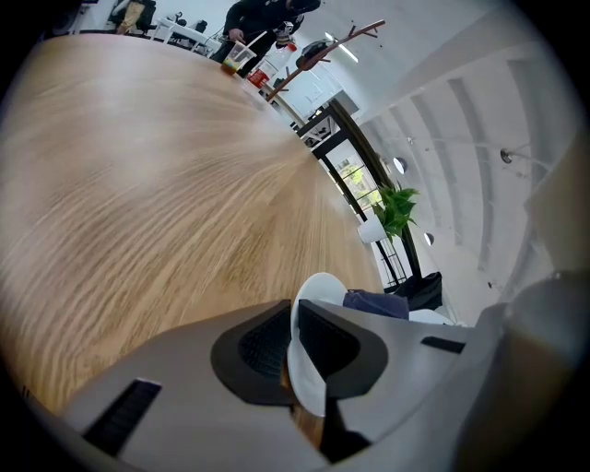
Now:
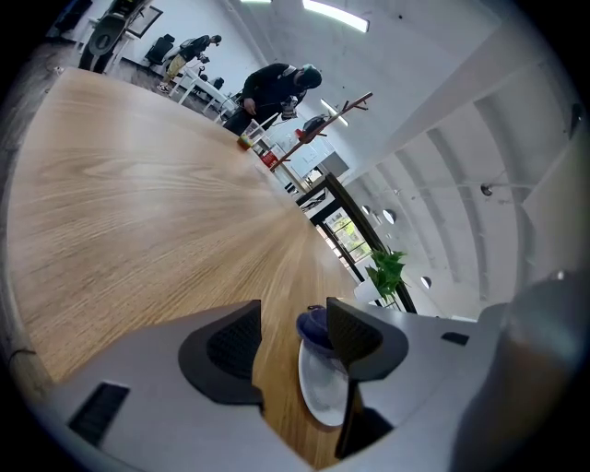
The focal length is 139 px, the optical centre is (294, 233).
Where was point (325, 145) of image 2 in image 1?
[331, 82]
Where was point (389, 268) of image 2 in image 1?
[398, 207]
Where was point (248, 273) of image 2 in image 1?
[210, 165]
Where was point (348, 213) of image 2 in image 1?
[355, 146]
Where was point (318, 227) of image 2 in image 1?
[321, 161]
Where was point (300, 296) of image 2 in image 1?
[290, 210]
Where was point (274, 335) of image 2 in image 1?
[239, 243]
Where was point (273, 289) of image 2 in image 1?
[247, 190]
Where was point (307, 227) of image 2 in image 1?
[306, 154]
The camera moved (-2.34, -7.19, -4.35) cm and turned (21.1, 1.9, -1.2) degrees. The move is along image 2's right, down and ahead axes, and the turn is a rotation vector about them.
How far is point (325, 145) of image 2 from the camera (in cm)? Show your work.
Same point in image 1: (331, 82)
Lens distortion: too large to triangulate
Depth by eye ≈ 454.2 cm
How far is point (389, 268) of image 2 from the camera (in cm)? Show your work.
Same point in image 1: (398, 207)
Lens distortion: too large to triangulate
Depth by eye ≈ 50.2 cm
